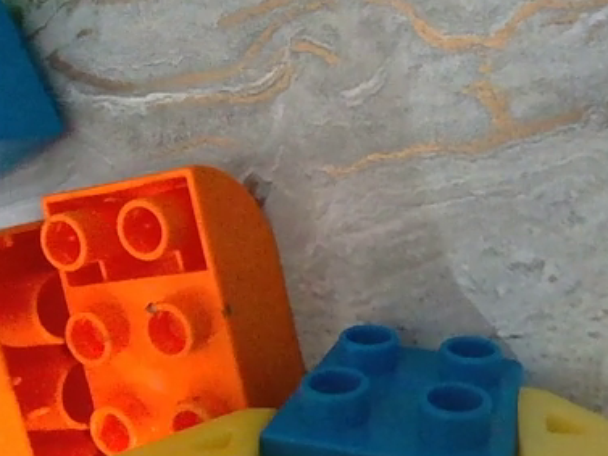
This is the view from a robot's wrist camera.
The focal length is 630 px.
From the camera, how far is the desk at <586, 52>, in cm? 8.5
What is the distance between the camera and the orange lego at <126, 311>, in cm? 10.6
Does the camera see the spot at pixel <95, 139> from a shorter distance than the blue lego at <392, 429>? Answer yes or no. No
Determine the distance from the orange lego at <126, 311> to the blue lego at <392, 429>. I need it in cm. 4.9
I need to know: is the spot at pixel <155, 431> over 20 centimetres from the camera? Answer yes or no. No
